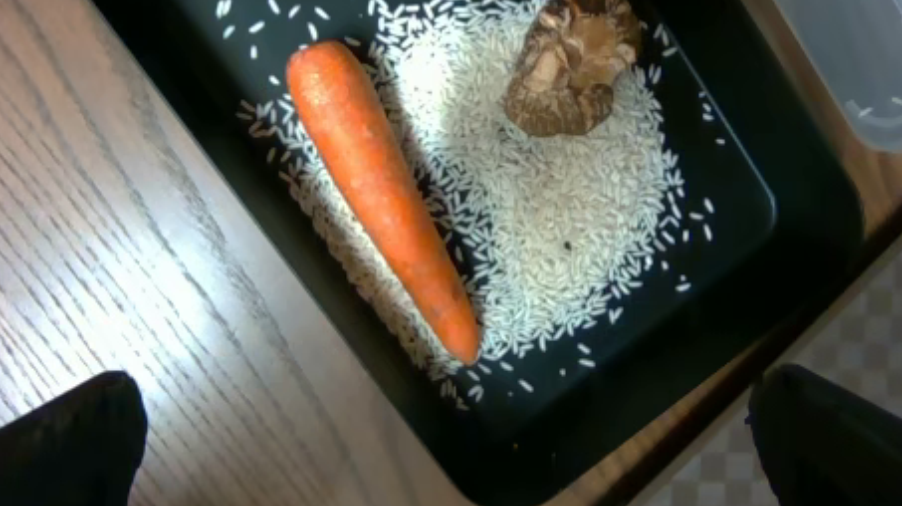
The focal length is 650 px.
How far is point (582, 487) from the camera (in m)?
0.279
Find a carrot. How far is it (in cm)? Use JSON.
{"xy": [333, 92], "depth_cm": 22.5}
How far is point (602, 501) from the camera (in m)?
0.280
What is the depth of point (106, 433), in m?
0.085
